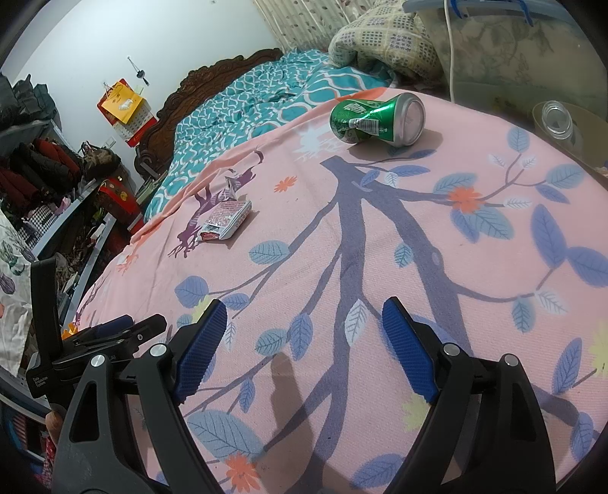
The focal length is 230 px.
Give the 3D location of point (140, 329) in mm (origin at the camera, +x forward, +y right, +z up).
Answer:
(160, -145, -75)

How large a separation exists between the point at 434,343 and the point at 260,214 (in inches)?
8.61

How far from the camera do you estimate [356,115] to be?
0.208 meters

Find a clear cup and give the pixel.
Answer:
(557, 118)

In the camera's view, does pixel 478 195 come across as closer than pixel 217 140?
Yes

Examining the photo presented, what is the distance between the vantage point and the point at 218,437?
0.107m

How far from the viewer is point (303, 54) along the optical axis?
142.9 cm

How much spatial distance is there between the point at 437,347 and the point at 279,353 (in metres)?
0.095

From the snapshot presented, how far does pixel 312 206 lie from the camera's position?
219 mm

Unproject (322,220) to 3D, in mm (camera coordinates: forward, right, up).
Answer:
(197, 15, 20)

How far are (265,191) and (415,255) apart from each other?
212 millimetres

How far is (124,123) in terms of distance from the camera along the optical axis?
1.491 metres

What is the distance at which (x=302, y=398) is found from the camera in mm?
109

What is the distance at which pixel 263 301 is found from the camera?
168 mm

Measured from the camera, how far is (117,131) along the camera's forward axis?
1499 mm

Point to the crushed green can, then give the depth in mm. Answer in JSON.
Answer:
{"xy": [376, 120], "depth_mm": 187}

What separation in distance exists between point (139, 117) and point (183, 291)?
7.514ft

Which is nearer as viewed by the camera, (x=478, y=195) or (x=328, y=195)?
(x=478, y=195)

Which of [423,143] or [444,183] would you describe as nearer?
[444,183]
